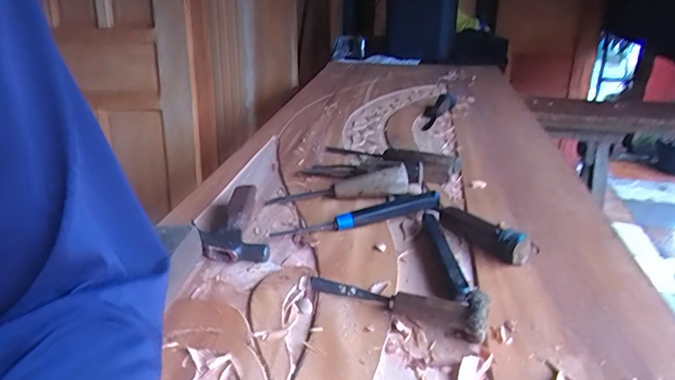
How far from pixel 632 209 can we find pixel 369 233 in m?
2.500

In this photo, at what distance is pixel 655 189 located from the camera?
2.438 meters

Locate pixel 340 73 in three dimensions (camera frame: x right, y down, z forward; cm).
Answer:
(0.8, -35.9, 139.6)

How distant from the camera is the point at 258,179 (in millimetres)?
737

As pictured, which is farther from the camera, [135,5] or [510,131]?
[135,5]

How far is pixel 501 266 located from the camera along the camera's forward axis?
50.5 centimetres

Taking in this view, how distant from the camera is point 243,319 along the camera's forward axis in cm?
43.7

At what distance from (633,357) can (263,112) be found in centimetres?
135.7

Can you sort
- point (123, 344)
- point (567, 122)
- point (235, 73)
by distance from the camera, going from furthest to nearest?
point (235, 73) > point (567, 122) > point (123, 344)

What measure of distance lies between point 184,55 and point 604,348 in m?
1.408

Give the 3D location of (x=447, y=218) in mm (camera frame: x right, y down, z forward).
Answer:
(141, 36, 577)

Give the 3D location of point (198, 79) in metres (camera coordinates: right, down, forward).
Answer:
(-0.468, -0.372, 1.514)

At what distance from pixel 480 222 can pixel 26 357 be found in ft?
1.530

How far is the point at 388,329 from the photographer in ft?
1.384

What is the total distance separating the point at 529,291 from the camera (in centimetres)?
47.3

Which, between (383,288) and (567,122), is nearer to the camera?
(383,288)

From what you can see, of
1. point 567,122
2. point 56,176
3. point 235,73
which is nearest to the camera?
point 56,176

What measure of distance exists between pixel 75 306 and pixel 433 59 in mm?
1482

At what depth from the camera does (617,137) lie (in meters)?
1.118

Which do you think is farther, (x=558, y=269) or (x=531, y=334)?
(x=558, y=269)

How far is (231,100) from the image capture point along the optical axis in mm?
1599

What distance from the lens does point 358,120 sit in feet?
3.336

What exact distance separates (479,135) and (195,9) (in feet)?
3.379
